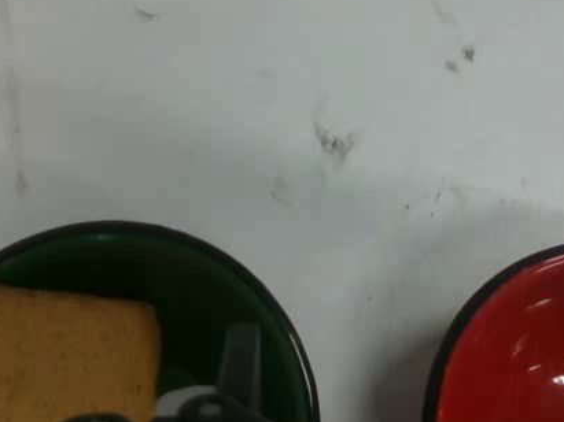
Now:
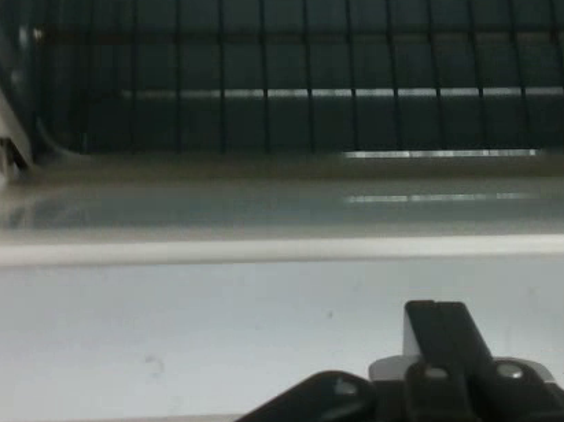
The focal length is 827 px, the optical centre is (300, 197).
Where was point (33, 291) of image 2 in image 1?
out of view
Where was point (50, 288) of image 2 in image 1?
out of view
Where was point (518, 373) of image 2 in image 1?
on the gripper
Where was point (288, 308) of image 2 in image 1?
out of view
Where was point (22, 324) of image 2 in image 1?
out of view
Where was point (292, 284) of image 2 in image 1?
out of view
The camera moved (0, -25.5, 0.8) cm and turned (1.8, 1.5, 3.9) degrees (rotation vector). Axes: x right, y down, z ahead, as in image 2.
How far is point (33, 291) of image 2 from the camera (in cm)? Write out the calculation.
Match in image 1: out of view, so can't triangulate
Estimated depth ≈ 46.0 cm
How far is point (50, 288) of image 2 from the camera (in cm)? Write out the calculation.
Match in image 1: out of view, so can't triangulate
Estimated depth ≈ 46.1 cm
